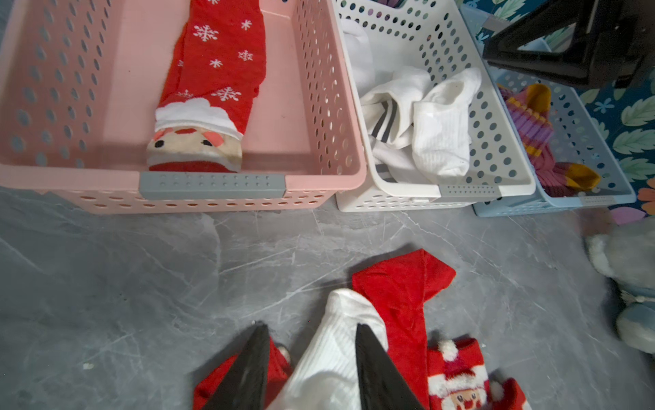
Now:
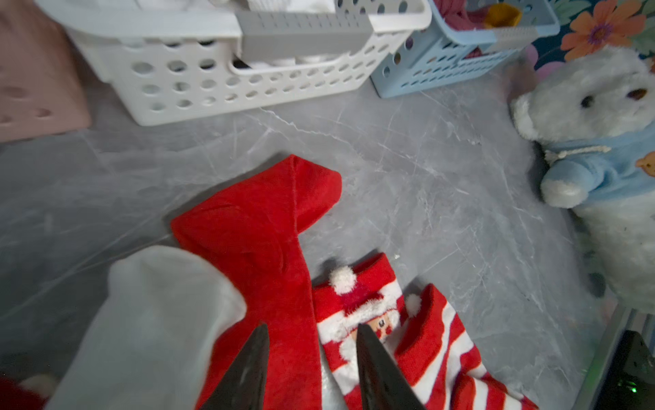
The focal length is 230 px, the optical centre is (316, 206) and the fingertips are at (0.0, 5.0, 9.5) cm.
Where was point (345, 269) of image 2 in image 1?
[450, 342]
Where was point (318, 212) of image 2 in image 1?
[433, 293]
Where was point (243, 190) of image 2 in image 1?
[394, 266]
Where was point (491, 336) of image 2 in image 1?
out of view
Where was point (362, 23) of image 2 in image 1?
[496, 191]
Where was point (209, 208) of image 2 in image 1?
[375, 273]
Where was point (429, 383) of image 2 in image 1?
out of view
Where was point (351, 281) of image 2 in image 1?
[454, 353]
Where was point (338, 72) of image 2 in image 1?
[459, 202]
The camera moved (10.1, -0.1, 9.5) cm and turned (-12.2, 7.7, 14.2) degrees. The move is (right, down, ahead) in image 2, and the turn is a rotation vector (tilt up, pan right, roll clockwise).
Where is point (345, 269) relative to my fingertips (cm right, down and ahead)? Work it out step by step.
In image 1: (450, 342)
Lens distortion: small
With the camera's turn undone = (450, 342) rotated by (12.2, -7.7, -14.2) degrees = (422, 249)
Disparity in x = 422 - 345 = 77 px
Pixels from centre = 422 - 316 = 106 px
Depth = (focal length * move right - pixels from centre * move ahead) / disparity = (230 * 10.1 - 106 * 9.5) / 77 = (2323 - 1007) / 77 = 1316 / 77 = 17.1 cm
Right of the camera: about 2.1 cm
Down from the camera: about 4.4 cm
Offset = (right, down, depth) - fingertips = (2.1, 4.4, 17.1) - (0.0, 5.0, 9.5) = (2.1, -0.6, 7.6) cm
Would the fingertips close on that exact spot? no
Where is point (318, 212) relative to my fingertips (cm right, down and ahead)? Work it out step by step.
In image 1: (433, 293)
Lens distortion: small
With the camera's turn undone = (433, 293) rotated by (12.2, -7.7, -14.2) degrees = (403, 213)
Disparity in x = 403 - 318 = 85 px
Pixels from centre = 403 - 316 = 87 px
Depth = (focal length * move right - pixels from centre * move ahead) / disparity = (230 * 10.1 - 87 * 9.5) / 85 = (2323 - 826.5) / 85 = 1496.5 / 85 = 17.6 cm
Right of the camera = (x - centre x) * depth / focal length = (318 - 316) * 17.6 / 230 = 0.2 cm
Down from the camera = (y - centre y) * depth / focal length = (212 - 206) * 17.6 / 230 = 0.5 cm
Offset = (right, down, depth) - fingertips = (0.2, 0.5, 17.6) - (0.0, 5.0, 9.5) = (0.2, -4.5, 8.1) cm
Would the fingertips close on that exact spot? no
